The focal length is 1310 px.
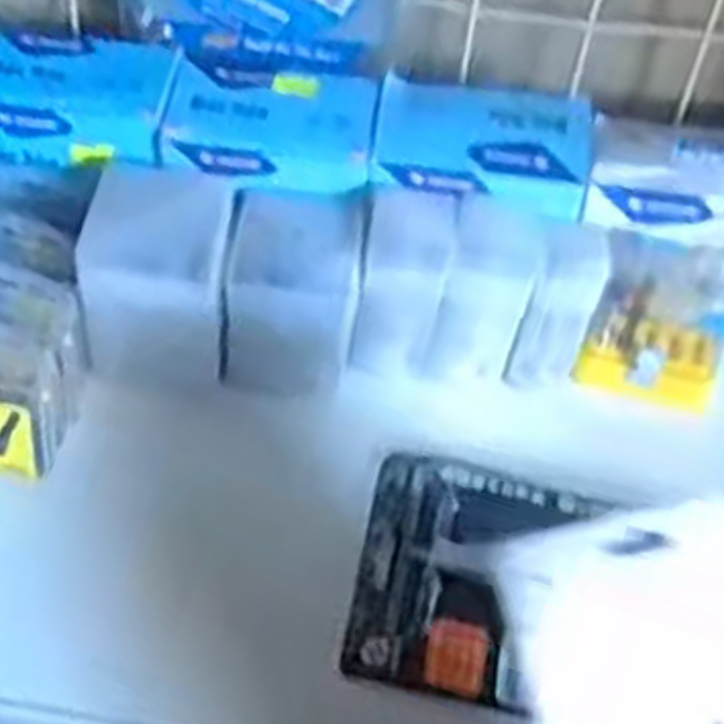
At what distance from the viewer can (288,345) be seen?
59.5 centimetres

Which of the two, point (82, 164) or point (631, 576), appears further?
point (82, 164)

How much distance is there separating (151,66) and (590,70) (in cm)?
21.0

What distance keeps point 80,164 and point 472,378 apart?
0.207 m

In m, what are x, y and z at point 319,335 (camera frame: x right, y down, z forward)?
(-0.019, -0.012, 0.589)

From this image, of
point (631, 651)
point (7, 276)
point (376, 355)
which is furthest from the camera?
point (376, 355)

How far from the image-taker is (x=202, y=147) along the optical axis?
0.570 metres

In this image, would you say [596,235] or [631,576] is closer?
[631,576]

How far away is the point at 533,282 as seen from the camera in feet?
1.899

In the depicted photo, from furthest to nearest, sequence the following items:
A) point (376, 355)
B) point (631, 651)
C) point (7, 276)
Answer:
point (376, 355) > point (7, 276) > point (631, 651)

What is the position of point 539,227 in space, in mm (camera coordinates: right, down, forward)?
(75, -58, 572)

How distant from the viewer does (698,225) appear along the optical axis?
0.587 m

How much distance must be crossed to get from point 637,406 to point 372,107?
189mm

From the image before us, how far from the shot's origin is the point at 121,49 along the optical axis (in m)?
0.592

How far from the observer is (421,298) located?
0.587 m

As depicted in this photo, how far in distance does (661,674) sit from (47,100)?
0.354 m

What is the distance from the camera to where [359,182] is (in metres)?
0.575

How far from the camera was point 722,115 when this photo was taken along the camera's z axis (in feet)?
2.145

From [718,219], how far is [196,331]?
0.232 meters

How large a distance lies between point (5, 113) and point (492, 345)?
245 millimetres

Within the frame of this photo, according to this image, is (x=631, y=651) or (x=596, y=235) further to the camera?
(x=596, y=235)

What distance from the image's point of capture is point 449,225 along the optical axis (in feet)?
1.886

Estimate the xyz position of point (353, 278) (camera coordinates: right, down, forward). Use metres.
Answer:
(-0.004, -0.037, 0.575)
